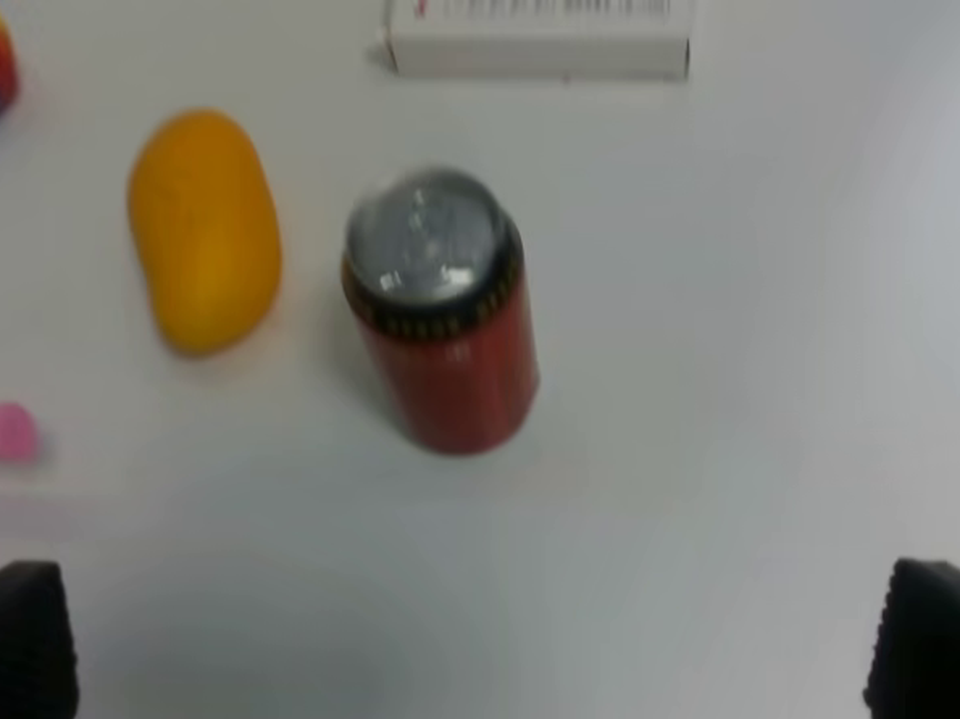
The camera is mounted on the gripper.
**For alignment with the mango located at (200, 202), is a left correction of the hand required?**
Yes

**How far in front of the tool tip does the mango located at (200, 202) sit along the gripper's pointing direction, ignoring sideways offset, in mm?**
322 mm more.

